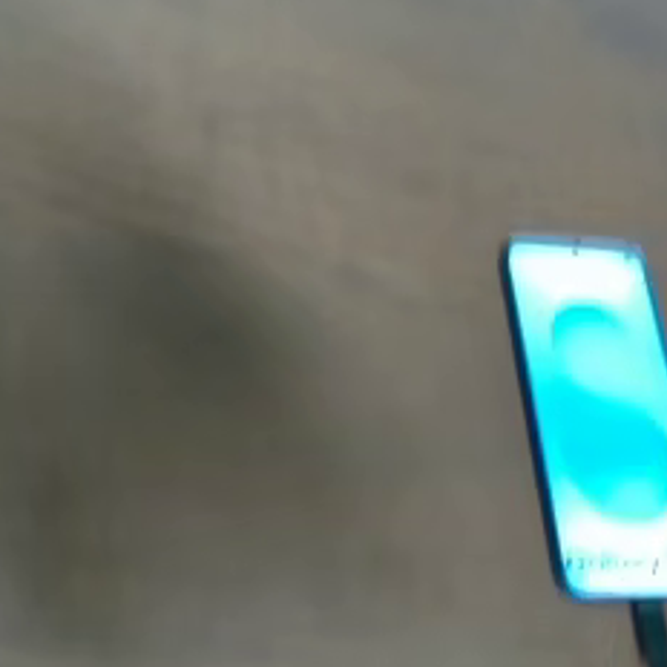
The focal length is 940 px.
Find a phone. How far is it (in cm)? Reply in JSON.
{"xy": [628, 518], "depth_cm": 37.7}
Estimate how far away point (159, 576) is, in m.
0.32
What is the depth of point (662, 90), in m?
0.55
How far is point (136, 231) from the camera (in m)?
0.39
